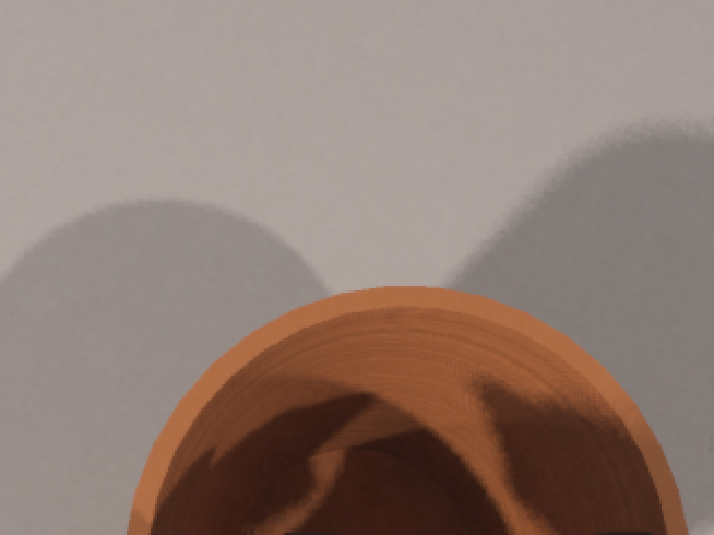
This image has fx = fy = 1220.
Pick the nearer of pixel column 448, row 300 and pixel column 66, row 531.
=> The nearer one is pixel column 448, row 300.
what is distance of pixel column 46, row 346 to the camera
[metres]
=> Its depth is about 0.252 m.
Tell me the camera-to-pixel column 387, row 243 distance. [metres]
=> Roughly 0.265 m from the viewpoint.
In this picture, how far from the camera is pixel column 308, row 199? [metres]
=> It's about 0.265 m away.
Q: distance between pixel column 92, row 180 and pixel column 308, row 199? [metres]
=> It's about 0.046 m.
